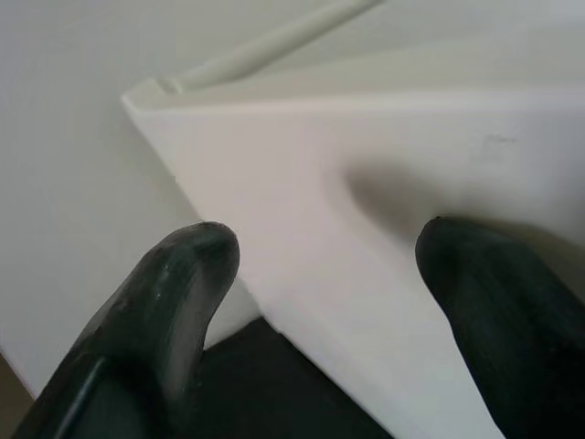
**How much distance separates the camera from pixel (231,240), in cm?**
roughly 10 cm

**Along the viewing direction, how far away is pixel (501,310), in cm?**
roughly 6 cm

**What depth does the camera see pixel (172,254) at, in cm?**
roughly 7 cm

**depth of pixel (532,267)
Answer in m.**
roughly 0.07 m

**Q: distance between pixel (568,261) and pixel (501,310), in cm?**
roughly 2 cm

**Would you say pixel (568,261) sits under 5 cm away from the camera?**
no

